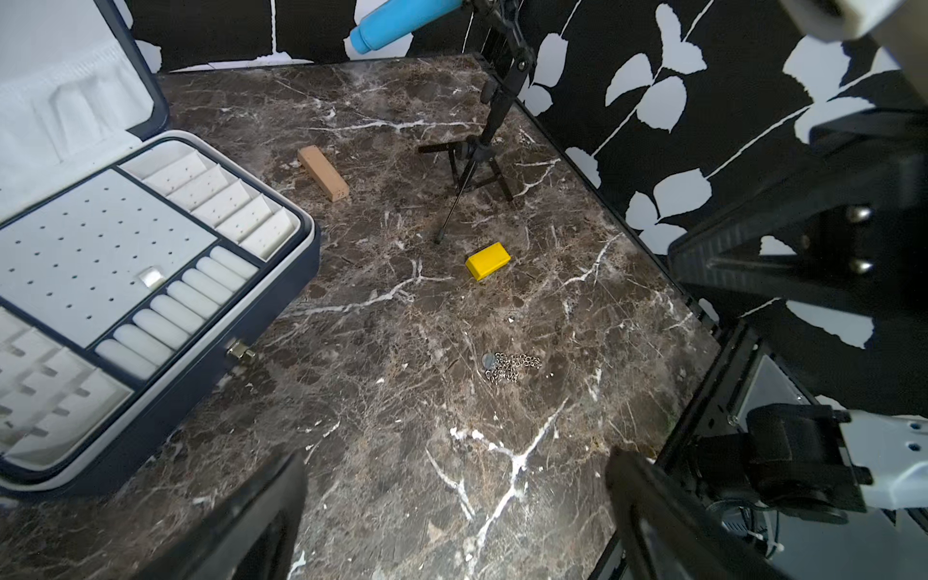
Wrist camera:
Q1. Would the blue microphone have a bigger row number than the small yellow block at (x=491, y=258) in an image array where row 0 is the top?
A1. no

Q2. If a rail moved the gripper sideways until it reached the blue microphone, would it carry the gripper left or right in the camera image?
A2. left

